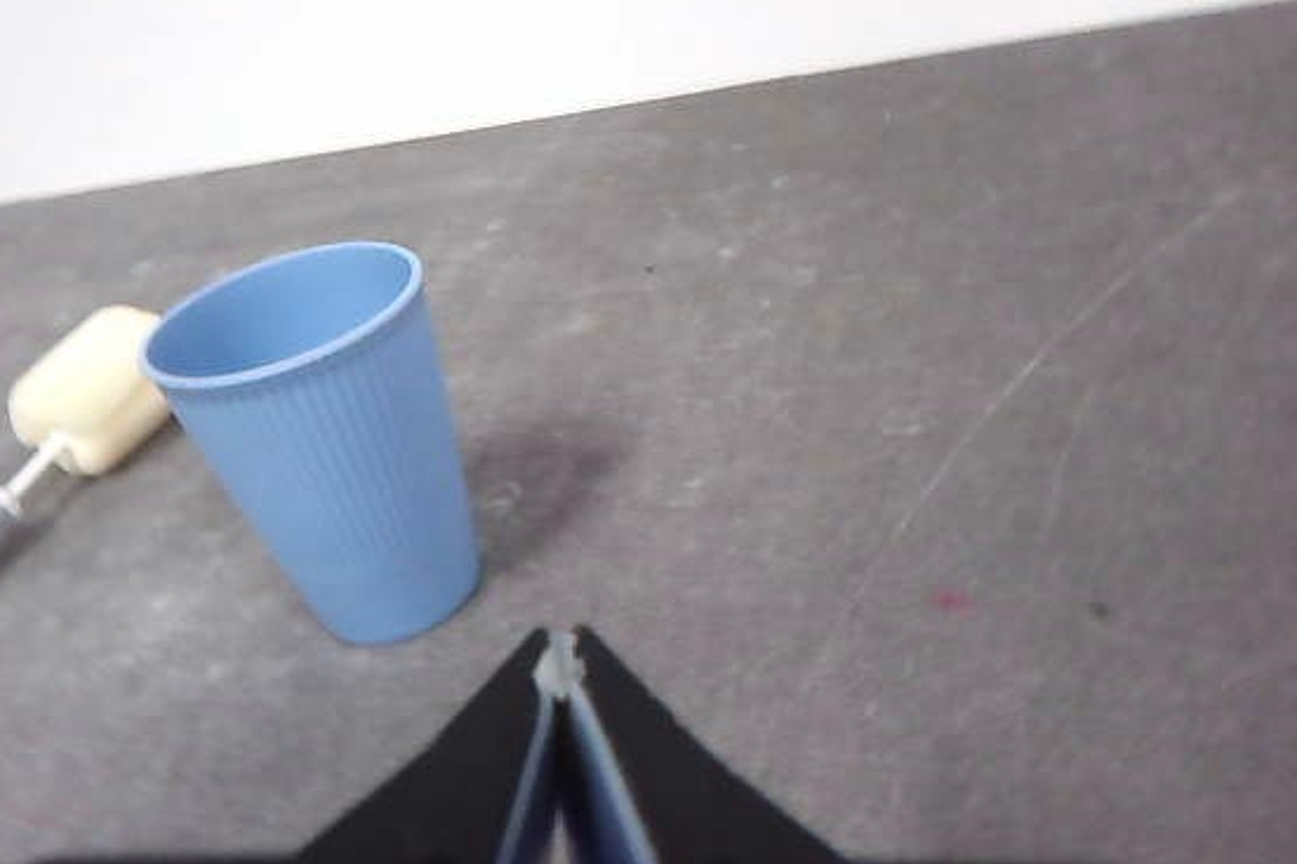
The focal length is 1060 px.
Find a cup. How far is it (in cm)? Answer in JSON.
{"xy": [300, 375], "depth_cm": 26.3}
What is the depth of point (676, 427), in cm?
39.5
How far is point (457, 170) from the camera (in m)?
0.72
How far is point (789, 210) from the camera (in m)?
0.53
